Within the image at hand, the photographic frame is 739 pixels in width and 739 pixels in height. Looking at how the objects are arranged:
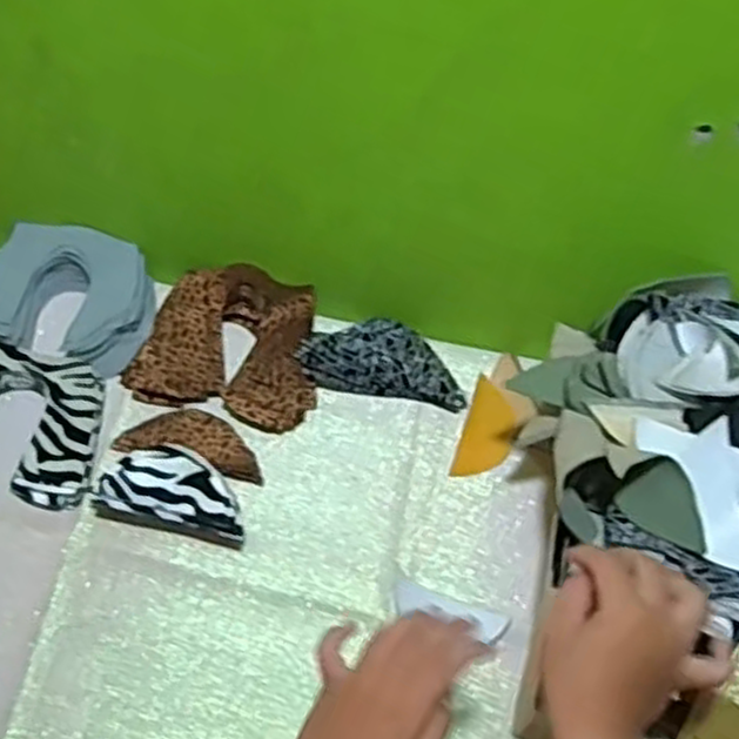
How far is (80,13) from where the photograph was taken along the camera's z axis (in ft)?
2.106

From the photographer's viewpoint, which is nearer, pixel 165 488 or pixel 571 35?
pixel 571 35

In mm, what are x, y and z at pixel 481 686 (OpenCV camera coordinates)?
(82, 243, 663)

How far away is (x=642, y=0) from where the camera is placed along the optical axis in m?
0.582

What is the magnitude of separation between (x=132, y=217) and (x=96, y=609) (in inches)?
14.04

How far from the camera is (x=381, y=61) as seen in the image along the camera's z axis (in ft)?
2.097

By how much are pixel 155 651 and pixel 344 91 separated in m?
0.434

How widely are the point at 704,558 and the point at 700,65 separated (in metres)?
0.316

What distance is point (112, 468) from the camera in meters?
0.674

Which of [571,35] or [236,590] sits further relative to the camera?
[236,590]

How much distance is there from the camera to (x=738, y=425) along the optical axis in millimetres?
662

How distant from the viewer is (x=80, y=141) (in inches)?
29.22

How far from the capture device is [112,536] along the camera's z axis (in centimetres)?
69.1

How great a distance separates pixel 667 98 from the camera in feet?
2.046

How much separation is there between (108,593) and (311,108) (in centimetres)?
39.7

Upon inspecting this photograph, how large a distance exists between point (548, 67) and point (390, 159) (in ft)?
0.424

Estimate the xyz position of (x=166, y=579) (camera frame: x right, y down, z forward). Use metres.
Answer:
(-0.163, 0.168, 0.677)

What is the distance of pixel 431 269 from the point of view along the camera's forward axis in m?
0.777

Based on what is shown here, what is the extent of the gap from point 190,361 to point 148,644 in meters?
0.253

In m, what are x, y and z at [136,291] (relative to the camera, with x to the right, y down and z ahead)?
(-0.216, -0.068, 0.803)
